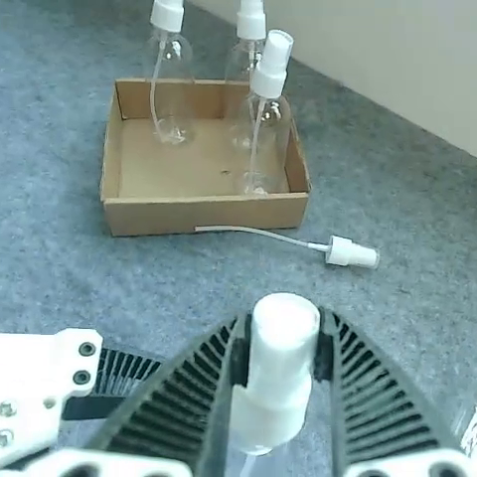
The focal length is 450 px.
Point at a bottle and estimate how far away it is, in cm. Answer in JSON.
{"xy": [168, 52], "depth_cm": 35.4}
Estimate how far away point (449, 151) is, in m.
0.479
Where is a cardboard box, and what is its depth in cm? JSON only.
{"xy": [159, 188], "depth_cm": 38.2}
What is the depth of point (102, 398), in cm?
15.3
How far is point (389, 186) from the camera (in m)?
0.432
